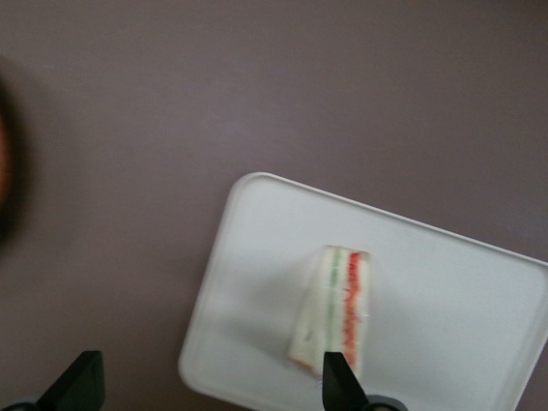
- left or right of the gripper, the sandwich? Tell me briefly.
- Measured against the claw, the sandwich lies right.
- Does the tray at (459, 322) lie on the left-hand or right-hand side of the gripper? Tell me briefly.
- The tray lies to the gripper's right.
- Going 13 cm along the direction the fingers point: short of the tray still?
- yep
